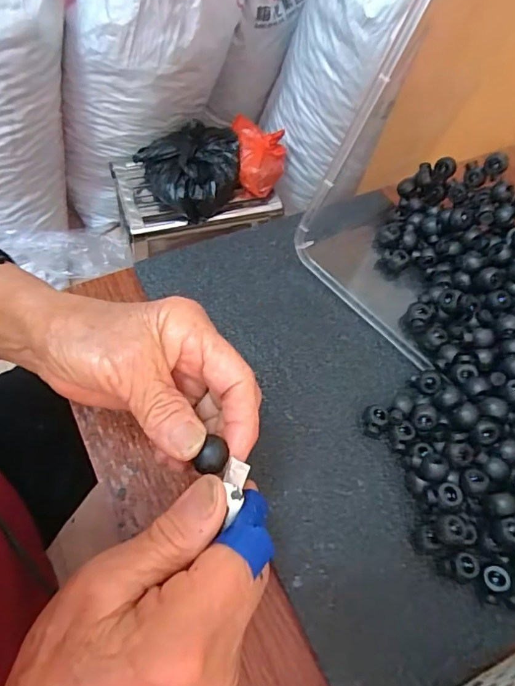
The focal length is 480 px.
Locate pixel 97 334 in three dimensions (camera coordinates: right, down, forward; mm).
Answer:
(-74, -4, 217)

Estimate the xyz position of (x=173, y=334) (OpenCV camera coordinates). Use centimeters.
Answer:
(-4.1, -0.5, 22.4)

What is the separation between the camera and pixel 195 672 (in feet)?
0.55

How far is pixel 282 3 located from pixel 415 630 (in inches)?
35.96

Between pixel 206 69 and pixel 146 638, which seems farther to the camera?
pixel 206 69

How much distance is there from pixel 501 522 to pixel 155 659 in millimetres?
229

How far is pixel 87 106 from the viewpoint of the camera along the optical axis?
80.4cm

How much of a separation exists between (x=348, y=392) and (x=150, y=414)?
179 mm

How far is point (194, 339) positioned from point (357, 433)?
16.7 centimetres

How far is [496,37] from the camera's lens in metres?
0.62

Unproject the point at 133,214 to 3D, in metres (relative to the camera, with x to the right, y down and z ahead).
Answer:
(-0.263, -0.273, 0.984)

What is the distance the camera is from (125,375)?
213 millimetres

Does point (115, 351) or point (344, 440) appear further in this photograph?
point (344, 440)

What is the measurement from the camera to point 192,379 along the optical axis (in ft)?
0.81

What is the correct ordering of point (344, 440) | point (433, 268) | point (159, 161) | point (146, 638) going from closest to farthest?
point (146, 638)
point (344, 440)
point (433, 268)
point (159, 161)

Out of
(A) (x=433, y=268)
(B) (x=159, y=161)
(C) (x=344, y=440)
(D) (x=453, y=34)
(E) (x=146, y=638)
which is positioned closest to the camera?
(E) (x=146, y=638)

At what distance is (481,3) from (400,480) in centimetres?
59.3

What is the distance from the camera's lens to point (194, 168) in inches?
31.40

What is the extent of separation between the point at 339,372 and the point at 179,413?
0.17 meters

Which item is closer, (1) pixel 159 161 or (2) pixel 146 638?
(2) pixel 146 638

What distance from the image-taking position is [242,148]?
869mm

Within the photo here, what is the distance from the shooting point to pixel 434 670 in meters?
0.28

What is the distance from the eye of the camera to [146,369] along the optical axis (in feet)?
0.71
